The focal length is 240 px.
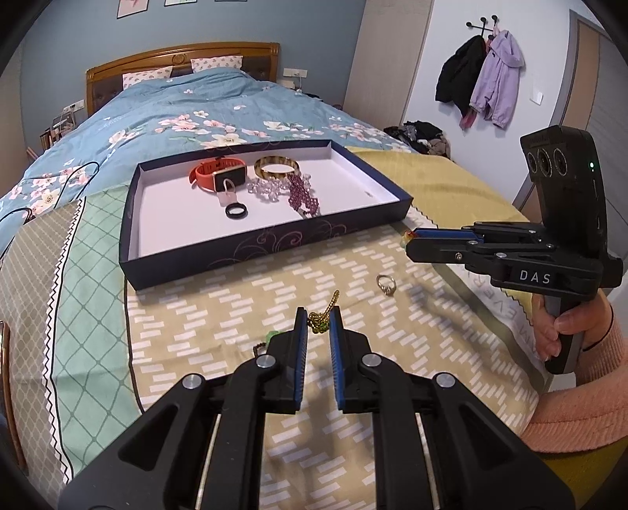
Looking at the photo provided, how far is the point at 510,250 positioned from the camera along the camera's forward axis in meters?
0.116

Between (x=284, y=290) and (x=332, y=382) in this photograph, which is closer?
(x=332, y=382)

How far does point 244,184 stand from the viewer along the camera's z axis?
27.7cm

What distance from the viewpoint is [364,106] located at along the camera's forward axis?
7.034ft

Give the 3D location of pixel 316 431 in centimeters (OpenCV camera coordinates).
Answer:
(0.0, 10.2, 11.1)

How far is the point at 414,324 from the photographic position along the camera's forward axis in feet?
0.581

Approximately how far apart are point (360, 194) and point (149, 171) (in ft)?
0.933

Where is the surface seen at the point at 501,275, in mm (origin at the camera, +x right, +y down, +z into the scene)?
(106, 13, 109)

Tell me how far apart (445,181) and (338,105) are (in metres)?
2.533

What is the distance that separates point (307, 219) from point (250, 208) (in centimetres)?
8.1

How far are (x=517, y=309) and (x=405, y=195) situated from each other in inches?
7.62

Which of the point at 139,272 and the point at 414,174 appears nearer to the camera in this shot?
the point at 139,272

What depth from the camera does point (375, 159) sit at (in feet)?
1.340

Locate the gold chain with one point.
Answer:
[322, 316]

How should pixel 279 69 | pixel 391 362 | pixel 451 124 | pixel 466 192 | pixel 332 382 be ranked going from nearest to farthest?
pixel 391 362 < pixel 332 382 < pixel 466 192 < pixel 451 124 < pixel 279 69

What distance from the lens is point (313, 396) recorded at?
0.127 m

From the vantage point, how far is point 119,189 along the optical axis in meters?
0.236

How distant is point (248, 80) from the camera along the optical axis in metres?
1.427
